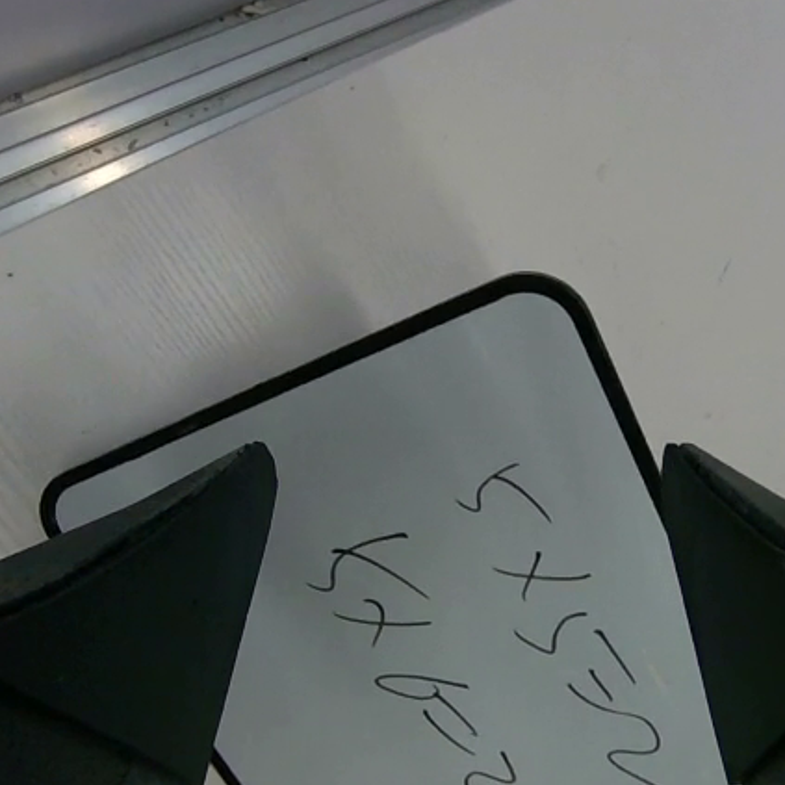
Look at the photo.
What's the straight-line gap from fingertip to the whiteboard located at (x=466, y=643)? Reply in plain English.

Straight-line range from the fingertips to the whiteboard: 13.5 cm.

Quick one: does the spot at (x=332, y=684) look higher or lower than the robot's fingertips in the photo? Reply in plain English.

The spot at (x=332, y=684) is lower in the photo.

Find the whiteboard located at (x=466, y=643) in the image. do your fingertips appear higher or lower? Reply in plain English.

In the image, the fingertips appear higher than the whiteboard located at (x=466, y=643).

